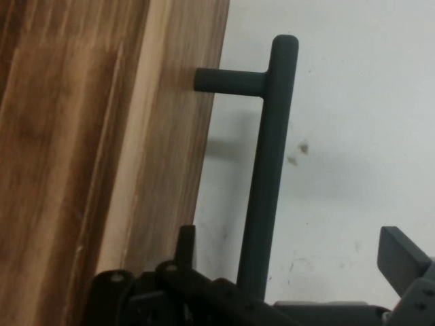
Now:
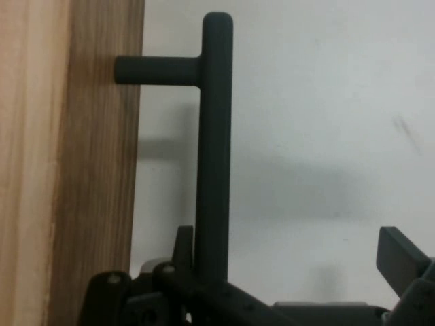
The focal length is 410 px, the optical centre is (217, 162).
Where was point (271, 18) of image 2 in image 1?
out of view
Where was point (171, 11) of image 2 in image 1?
out of view
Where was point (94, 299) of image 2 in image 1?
on the gripper
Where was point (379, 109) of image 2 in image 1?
out of view
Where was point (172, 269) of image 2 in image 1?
on the gripper
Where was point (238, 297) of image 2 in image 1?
on the gripper
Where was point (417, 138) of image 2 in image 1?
out of view
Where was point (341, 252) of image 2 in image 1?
out of view
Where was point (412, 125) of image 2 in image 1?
out of view
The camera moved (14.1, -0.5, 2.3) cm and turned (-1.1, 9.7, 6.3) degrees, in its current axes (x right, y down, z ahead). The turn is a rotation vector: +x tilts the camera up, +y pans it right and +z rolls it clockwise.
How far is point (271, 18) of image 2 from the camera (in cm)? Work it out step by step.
Same point in image 1: out of view, so can't triangulate
Depth ≈ 26.9 cm
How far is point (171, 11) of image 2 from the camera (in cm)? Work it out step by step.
Same point in image 1: out of view, so can't triangulate
Depth ≈ 27.1 cm
